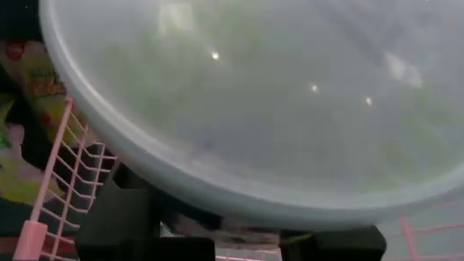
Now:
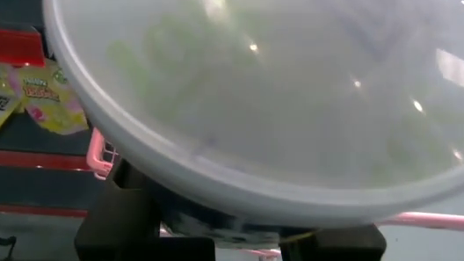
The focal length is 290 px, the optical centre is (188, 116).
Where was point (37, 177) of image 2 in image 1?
hidden
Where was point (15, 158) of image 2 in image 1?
out of view
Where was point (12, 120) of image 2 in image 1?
out of view
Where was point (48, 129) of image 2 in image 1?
[15, 200]
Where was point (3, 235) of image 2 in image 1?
out of view
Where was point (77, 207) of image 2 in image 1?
out of view
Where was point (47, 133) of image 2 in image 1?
[13, 206]
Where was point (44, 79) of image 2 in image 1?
out of view
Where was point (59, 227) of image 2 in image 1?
out of view
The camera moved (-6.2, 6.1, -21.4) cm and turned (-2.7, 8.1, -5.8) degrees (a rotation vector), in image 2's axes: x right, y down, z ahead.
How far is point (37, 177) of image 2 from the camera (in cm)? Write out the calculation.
Match in image 1: hidden, so can't triangulate
Depth ≈ 101.1 cm
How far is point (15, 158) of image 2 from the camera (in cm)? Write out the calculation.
Match in image 1: out of view, so can't triangulate
Depth ≈ 66.7 cm
